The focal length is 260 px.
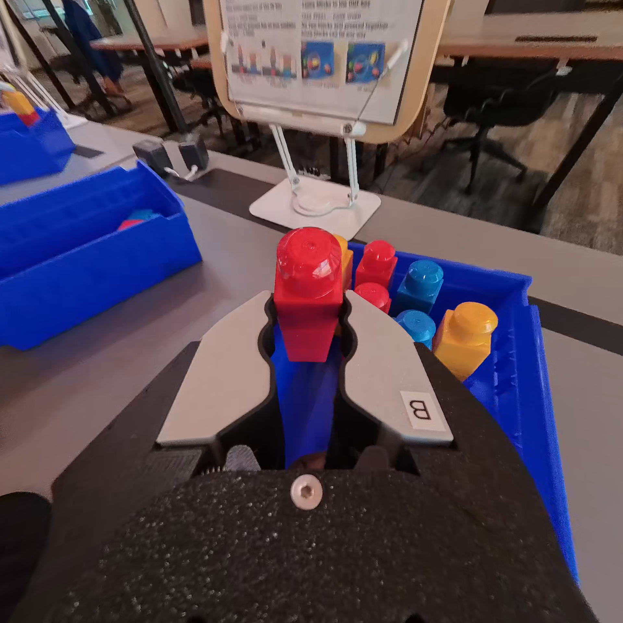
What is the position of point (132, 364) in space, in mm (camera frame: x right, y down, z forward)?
(-226, 67, 330)

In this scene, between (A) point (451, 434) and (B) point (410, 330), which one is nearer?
(A) point (451, 434)

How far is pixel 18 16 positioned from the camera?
3.877m

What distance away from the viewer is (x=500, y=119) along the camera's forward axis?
1.405 metres

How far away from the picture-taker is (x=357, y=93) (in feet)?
1.046

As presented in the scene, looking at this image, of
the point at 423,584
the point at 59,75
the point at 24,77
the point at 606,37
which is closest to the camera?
the point at 423,584

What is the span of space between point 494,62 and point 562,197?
100.9cm

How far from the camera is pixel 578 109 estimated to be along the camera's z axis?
7.865ft

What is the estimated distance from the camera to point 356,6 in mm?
279

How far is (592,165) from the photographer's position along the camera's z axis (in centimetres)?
181.8

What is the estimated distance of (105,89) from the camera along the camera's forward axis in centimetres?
349.2

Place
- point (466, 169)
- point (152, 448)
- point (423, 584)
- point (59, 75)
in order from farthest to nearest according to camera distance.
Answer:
point (59, 75) > point (466, 169) > point (152, 448) > point (423, 584)

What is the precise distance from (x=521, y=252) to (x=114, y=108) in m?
5.074

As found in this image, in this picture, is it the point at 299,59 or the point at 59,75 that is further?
the point at 59,75

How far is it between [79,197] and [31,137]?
39.5 cm

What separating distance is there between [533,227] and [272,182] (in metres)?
1.591

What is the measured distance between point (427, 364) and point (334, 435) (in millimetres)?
202

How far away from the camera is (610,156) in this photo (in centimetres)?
186.9

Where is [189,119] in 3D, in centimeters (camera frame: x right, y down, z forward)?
(-146.5, -229.9, 312.6)

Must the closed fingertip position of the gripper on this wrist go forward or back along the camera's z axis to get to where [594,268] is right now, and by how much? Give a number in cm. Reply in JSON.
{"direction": "forward", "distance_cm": 22.6}

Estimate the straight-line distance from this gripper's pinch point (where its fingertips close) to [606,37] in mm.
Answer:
1647

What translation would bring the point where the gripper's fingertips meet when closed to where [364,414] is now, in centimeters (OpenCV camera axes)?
(1.6, 3.6, -7.6)

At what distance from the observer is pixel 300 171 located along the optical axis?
75.78 inches

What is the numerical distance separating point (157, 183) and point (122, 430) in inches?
19.37

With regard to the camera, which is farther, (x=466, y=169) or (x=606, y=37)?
(x=466, y=169)

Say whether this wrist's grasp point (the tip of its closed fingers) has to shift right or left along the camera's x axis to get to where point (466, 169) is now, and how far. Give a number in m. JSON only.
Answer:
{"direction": "right", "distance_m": 1.136}

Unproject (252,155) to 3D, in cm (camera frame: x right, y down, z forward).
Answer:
(-52.2, -138.7, 233.0)
